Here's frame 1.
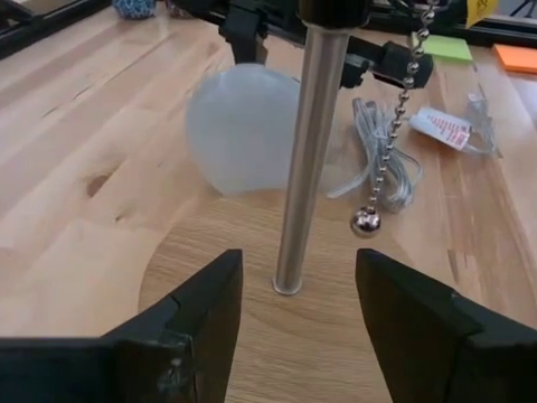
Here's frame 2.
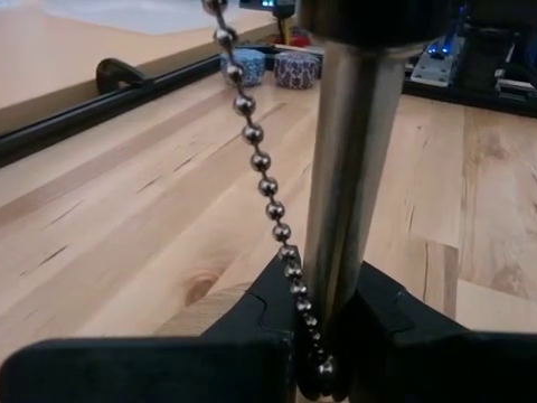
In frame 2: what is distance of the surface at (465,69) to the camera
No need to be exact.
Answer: 19 inches
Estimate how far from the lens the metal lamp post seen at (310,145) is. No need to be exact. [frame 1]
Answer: 5 inches
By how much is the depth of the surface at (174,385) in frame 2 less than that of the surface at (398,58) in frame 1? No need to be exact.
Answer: 9 inches
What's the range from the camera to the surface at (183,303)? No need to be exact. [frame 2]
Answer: 8 inches
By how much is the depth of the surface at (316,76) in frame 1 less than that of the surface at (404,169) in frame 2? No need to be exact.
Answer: 8 inches
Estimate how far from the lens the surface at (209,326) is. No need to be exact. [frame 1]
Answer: 3 inches
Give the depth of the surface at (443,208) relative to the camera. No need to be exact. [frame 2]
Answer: 11 inches
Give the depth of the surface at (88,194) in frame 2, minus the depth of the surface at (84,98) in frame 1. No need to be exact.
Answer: -3 inches
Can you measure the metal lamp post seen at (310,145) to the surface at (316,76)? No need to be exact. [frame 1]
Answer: 1 inch
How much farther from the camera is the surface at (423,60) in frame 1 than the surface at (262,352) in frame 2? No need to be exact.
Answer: 9 inches
